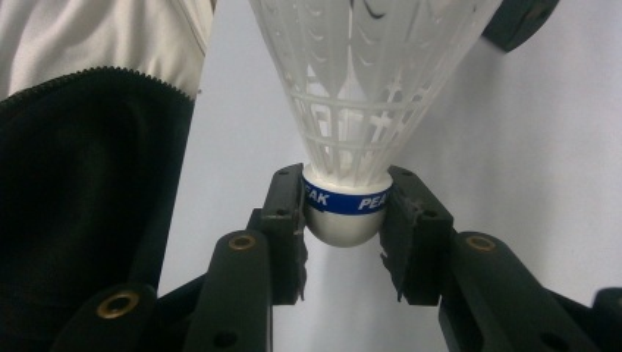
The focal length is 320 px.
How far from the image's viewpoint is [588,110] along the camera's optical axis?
0.578 ft

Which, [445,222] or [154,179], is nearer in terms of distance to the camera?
[445,222]

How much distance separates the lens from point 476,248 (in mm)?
68

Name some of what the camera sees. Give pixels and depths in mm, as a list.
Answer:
- shuttlecock (352, 110): 60 mm

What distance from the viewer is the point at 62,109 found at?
158 millimetres

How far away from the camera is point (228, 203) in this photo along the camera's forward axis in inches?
6.95

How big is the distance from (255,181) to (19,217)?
4.49 inches

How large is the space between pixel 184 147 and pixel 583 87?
0.24 metres

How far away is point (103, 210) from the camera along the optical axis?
0.574ft

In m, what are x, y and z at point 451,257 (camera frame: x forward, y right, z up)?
(0.069, 0.030, -0.018)

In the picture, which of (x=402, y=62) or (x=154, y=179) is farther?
(x=154, y=179)

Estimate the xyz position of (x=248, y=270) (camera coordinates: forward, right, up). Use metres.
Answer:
(0.061, -0.012, -0.018)

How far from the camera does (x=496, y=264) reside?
62 mm

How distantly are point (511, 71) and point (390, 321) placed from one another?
0.15 metres

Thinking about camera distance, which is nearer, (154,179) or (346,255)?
(346,255)

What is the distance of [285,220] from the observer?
7.2 cm

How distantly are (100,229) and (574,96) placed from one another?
27.3 cm

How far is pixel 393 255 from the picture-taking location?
8.2cm
